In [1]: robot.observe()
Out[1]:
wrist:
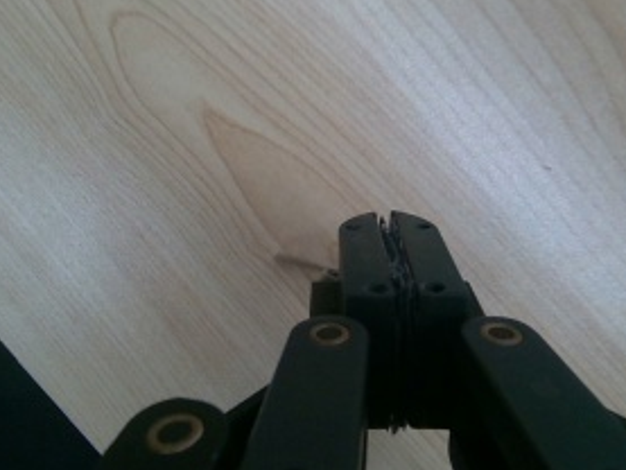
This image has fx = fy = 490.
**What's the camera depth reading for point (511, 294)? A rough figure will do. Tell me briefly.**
About 152 mm from the camera.

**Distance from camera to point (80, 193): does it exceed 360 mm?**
No.

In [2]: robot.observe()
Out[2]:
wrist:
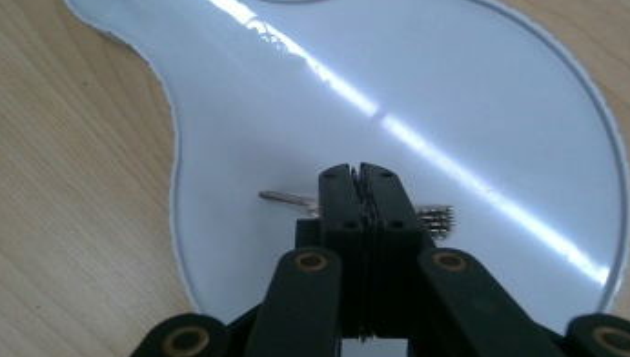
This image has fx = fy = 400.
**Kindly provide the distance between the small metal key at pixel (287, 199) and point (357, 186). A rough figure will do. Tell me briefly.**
Just about 43 mm.

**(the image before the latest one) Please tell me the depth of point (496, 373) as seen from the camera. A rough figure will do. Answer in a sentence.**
The camera is 62 mm from point (496, 373).

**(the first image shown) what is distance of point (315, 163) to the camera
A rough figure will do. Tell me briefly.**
155 mm, roughly.

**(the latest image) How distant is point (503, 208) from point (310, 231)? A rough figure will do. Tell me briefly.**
Close to 87 mm.

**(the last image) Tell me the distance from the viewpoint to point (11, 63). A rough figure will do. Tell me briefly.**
Roughly 181 mm.

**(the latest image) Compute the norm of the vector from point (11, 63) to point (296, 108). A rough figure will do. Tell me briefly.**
About 136 mm, straight-line.

